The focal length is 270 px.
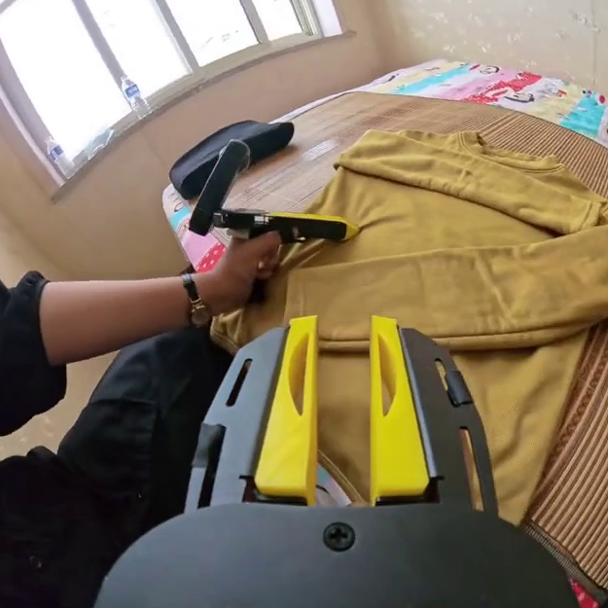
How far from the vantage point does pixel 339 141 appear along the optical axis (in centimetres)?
67.0

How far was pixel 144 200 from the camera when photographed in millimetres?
1318

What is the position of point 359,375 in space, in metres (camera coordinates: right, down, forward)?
(0.053, 0.069, 0.252)

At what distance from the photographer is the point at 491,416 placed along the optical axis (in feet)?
0.609

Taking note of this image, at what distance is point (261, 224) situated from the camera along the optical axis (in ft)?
1.128

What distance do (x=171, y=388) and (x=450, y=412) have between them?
1.292ft

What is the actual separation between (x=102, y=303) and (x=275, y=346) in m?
0.298

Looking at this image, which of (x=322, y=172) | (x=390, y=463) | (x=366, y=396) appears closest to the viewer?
(x=390, y=463)

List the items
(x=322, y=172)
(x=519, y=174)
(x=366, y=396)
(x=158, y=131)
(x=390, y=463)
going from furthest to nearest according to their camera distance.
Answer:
(x=158, y=131)
(x=322, y=172)
(x=519, y=174)
(x=366, y=396)
(x=390, y=463)

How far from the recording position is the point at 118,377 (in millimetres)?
360

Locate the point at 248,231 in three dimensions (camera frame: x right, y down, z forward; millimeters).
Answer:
(-72, -94, 345)

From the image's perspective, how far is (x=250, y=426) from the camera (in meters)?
0.072

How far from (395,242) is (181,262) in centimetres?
152.3

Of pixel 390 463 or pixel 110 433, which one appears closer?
pixel 390 463

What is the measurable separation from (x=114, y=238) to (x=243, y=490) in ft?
5.596

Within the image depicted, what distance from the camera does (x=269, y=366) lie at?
0.093 metres

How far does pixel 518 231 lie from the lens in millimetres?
296

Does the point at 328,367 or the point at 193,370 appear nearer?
the point at 328,367

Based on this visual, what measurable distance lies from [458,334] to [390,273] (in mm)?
111

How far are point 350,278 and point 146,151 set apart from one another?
1465 mm

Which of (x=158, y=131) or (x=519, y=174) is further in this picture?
(x=158, y=131)

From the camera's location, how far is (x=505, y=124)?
0.504 meters

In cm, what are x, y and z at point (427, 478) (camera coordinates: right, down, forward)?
(3.0, 4.3, 5.4)
